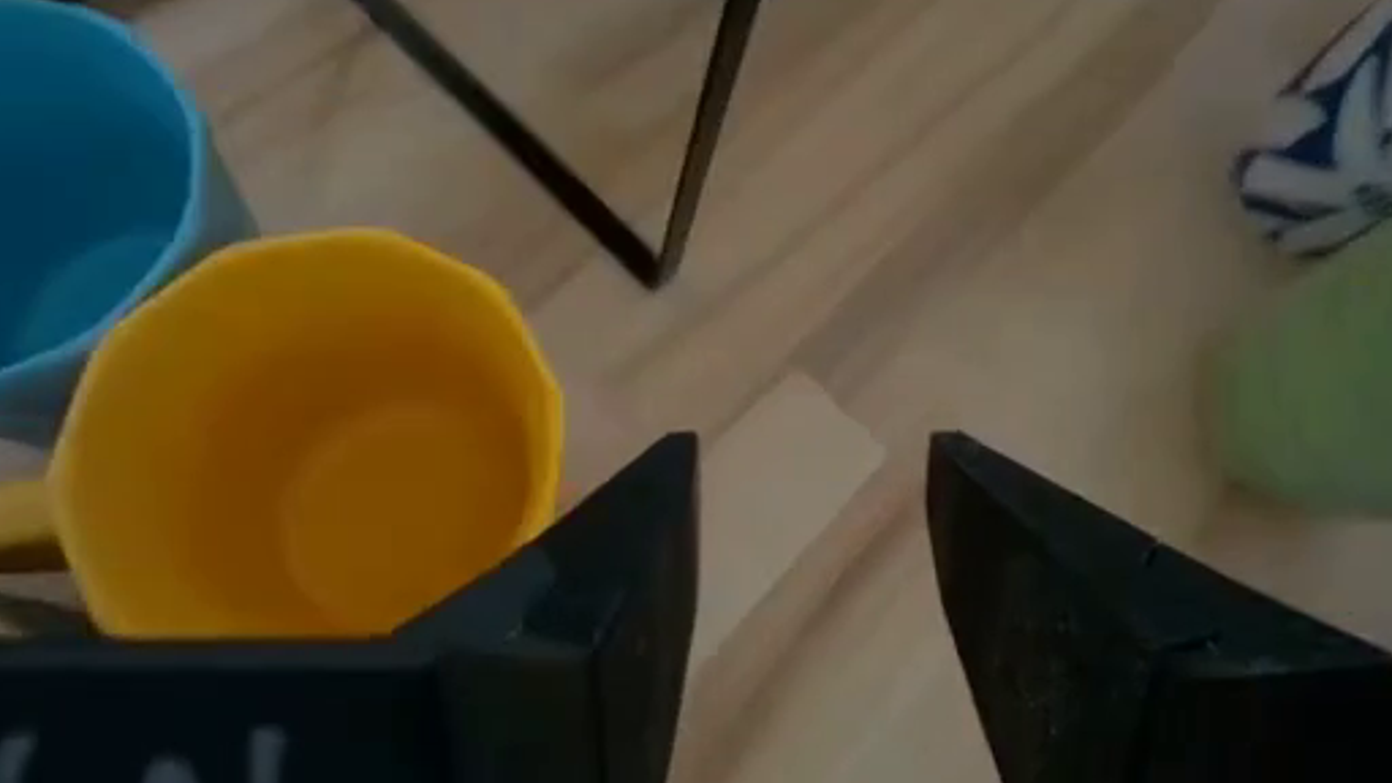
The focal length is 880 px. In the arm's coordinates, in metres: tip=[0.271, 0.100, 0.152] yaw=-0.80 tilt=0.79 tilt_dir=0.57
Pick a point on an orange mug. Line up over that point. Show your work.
Orange mug: at (305, 433)
Going straight down, the gripper lands at: (675, 617)
Error right in the image ≈ -0.102 m
Error up in the image ≈ 0.044 m
Image right, in the arm's axes = (cos(yaw), sin(yaw)) = (cos(-0.80), sin(-0.80)) = (0.697, -0.717)
Image up, in the arm's axes = (-sin(yaw), cos(yaw)) = (0.717, 0.697)
Move = error right · image right + error up · image up = -0.102 · (0.697, -0.717) + 0.044 · (0.717, 0.697) = (-0.040, 0.104) m
New position = tip + move = (0.271, 0.100) + (-0.040, 0.104) = (0.231, 0.204) m
Distance to move = √((-0.040)² + 0.104²) = 0.111 m
Lined up already (within 0.02 m)? 0.111 ≥ 0.02, so no
